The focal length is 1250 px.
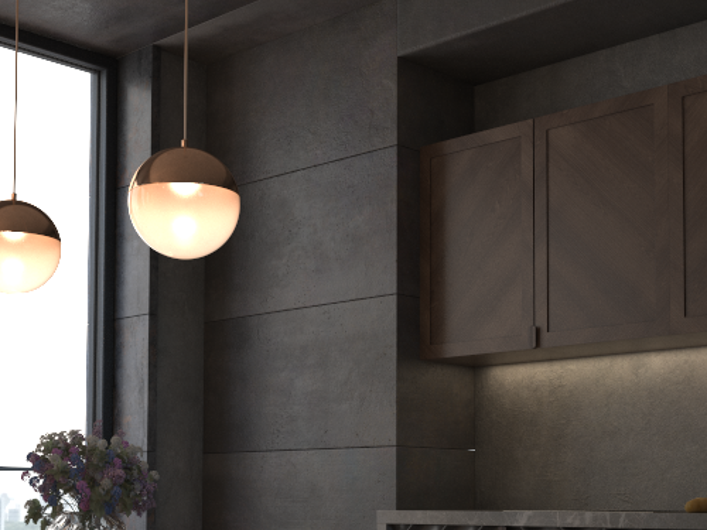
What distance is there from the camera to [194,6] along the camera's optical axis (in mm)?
5313

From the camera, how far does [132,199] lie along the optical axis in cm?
270

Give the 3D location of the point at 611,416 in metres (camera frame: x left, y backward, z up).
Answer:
(-0.99, -4.73, -0.58)

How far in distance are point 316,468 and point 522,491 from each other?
86 centimetres

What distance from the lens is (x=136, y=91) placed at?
578 cm

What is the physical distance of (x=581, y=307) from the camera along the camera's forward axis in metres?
4.49

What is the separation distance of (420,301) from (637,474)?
1.10 m

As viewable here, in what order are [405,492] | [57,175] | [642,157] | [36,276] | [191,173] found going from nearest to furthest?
1. [191,173]
2. [36,276]
3. [642,157]
4. [405,492]
5. [57,175]

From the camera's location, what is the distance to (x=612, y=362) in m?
4.77

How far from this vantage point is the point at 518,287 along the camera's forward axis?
15.4 ft

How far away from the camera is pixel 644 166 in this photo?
4.40 metres

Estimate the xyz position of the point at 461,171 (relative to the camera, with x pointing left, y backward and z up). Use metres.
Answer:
(-0.43, -4.98, 0.36)

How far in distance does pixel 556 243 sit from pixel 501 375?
2.47ft

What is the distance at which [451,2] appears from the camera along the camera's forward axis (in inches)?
195

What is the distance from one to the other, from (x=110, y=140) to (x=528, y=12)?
6.89 ft

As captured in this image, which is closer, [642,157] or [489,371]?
[642,157]

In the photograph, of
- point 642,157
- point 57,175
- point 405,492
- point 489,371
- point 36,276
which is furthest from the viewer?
point 57,175

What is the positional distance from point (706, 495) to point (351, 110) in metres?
2.12

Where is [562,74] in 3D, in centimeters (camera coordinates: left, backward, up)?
(-84, -514, 76)

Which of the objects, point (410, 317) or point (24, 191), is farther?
point (24, 191)

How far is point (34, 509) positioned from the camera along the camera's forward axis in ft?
9.09

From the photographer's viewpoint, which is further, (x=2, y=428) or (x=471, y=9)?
(x=2, y=428)

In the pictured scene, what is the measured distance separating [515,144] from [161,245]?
7.84 ft
